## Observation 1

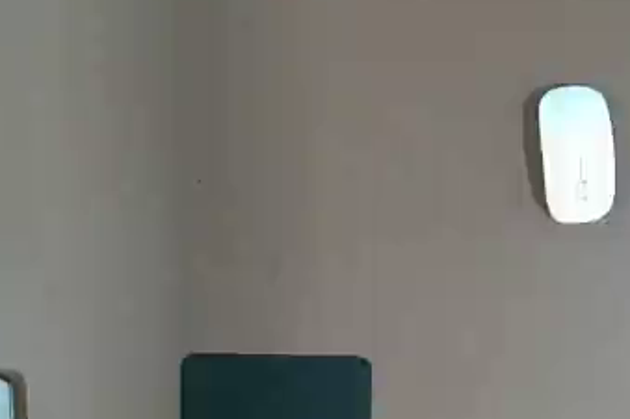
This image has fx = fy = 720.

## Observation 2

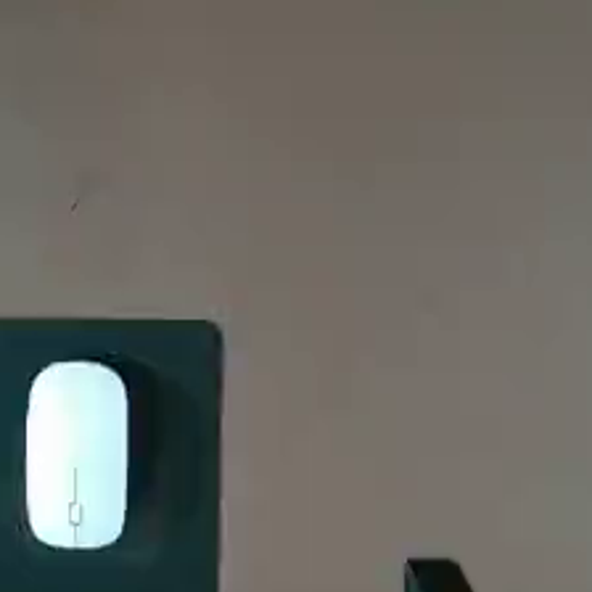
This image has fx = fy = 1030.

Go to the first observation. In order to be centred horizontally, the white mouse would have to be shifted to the left.
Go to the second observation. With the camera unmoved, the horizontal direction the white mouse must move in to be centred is right.
